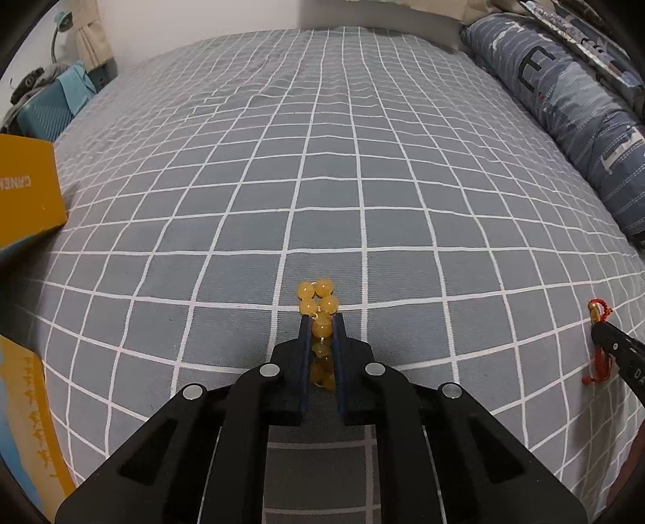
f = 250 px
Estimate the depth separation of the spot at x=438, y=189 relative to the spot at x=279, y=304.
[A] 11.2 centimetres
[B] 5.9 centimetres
B
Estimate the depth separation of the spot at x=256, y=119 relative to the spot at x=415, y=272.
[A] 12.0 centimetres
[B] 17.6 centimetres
A
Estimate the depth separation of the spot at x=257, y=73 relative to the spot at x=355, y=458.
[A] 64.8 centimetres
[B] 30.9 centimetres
B
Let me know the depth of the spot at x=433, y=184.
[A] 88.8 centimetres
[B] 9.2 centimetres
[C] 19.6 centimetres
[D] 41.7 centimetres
C
